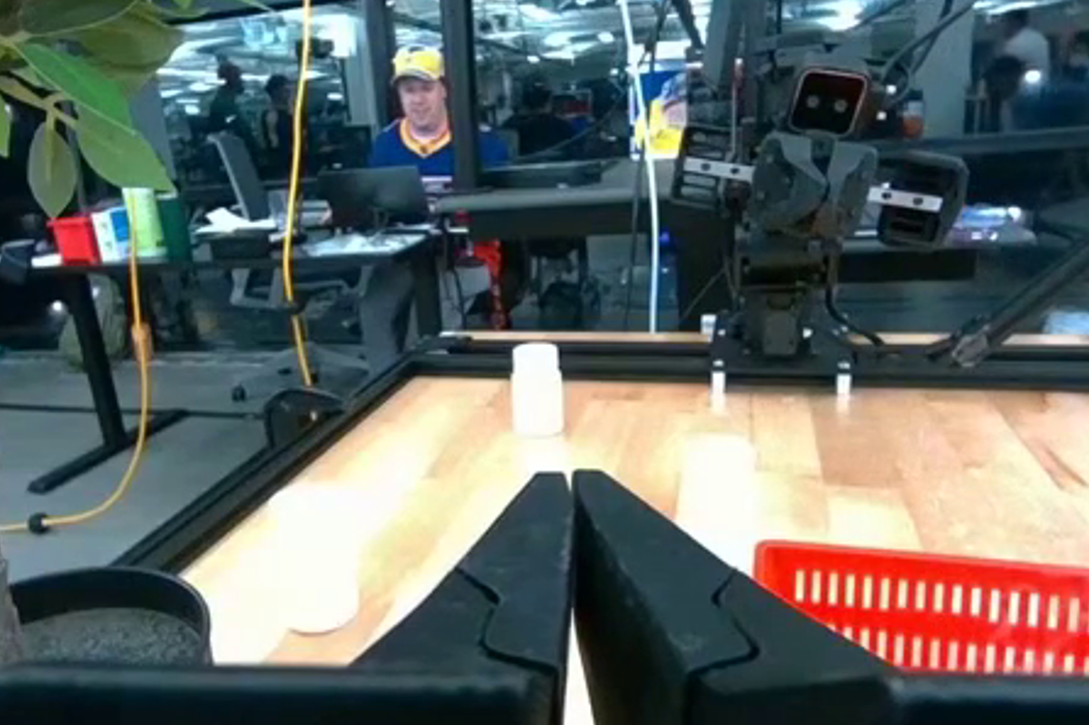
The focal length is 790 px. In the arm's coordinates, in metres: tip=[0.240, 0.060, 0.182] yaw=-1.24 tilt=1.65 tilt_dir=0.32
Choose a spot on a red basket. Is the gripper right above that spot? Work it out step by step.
Red basket: at (948, 616)
Spot straight below the gripper: below the picture
Offset right in the picture ≈ 0.181 m
Offset up in the picture ≈ 0.194 m
Picture right, in the arm's axes = (cos(yaw), sin(yaw)) = (cos(-1.24), sin(-1.24)) = (0.325, -0.946)
Picture up, in the arm's axes = (-sin(yaw), cos(yaw)) = (0.946, 0.325)
Move = offset right × picture right + offset up × picture up = 0.181 × (0.325, -0.946) + 0.194 × (0.946, 0.325) = (0.242, -0.108) m
New position = tip + move = (0.240, 0.060) + (0.242, -0.108) = (0.482, -0.048) m
Distance to move = √(0.242² + (-0.108)²) = 0.265 m
Lined up (within 0.02 m)? 0.265 ≥ 0.02, so no
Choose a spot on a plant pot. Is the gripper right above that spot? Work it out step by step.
Plant pot: at (108, 616)
Spot straight below the gripper: below the picture
Offset right in the picture ≈ -0.153 m
Offset up in the picture ≈ 0.153 m
Picture right, in the arm's axes = (cos(yaw), sin(yaw)) = (cos(-1.24), sin(-1.24)) = (0.325, -0.946)
Picture up, in the arm's axes = (-sin(yaw), cos(yaw)) = (0.946, 0.325)
Move = offset right × picture right + offset up × picture up = -0.153 × (0.325, -0.946) + 0.153 × (0.946, 0.325) = (0.095, 0.194) m
New position = tip + move = (0.240, 0.060) + (0.095, 0.194) = (0.335, 0.254) m
Distance to move = √(0.095² + 0.194²) = 0.216 m
Lined up (within 0.02 m)? 0.216 ≥ 0.02, so no
